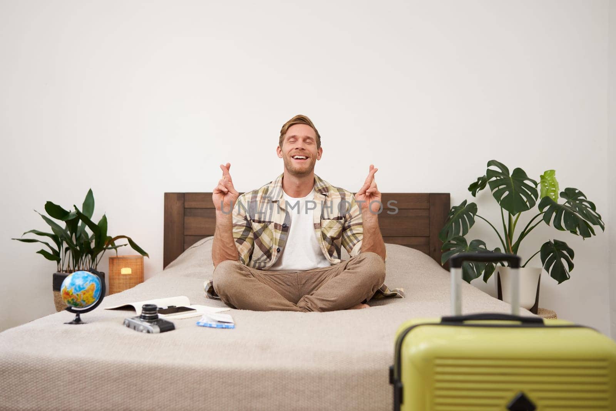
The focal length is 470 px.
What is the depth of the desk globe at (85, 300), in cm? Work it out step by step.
Edge pixels: (82, 270), (82, 323)
Real size parallel to the image plane ≈ 15.4 cm
Size in pixels = 323 - 270 = 53 px
Distance = focal length × real size / size in pixels = 470 × 15.4 / 53 = 136.6 cm
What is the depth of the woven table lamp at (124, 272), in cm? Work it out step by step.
Edge pixels: (121, 255), (121, 291)
Real size parallel to the image plane ≈ 20.8 cm
Size in pixels = 291 - 255 = 36 px
Distance = focal length × real size / size in pixels = 470 × 20.8 / 36 = 271.6 cm
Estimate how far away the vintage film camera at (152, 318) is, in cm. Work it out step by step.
Edge pixels: (123, 324), (174, 324)
Real size parallel to the image plane ≈ 14.1 cm
Size in pixels = 174 - 123 = 51 px
Distance = focal length × real size / size in pixels = 470 × 14.1 / 51 = 129.9 cm
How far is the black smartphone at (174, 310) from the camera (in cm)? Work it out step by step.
Edge pixels: (159, 313), (193, 308)
Real size parallel to the image plane ≈ 11.0 cm
Size in pixels = √((193 - 159)² + (313 - 308)²) = 34 px
Distance = focal length × real size / size in pixels = 470 × 11.0 / 34 = 152.1 cm
